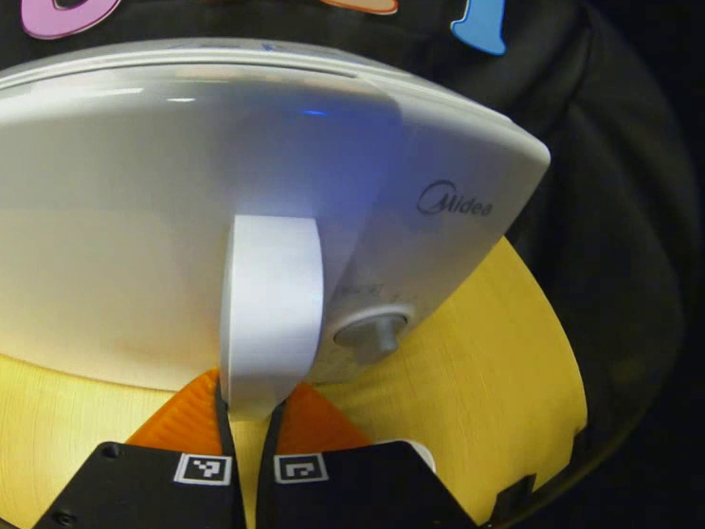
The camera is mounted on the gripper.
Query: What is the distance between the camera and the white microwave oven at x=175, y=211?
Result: From the lens, the white microwave oven at x=175, y=211 is about 6.4 centimetres away.
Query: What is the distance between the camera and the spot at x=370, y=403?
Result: From the lens, the spot at x=370, y=403 is about 25.7 centimetres away.
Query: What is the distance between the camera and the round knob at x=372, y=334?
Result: From the lens, the round knob at x=372, y=334 is about 13.3 centimetres away.
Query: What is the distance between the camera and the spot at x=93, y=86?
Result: From the lens, the spot at x=93, y=86 is about 3.5 centimetres away.
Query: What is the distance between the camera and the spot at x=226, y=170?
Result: From the lens, the spot at x=226, y=170 is about 6.0 centimetres away.
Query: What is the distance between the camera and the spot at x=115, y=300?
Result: From the lens, the spot at x=115, y=300 is about 8.4 centimetres away.
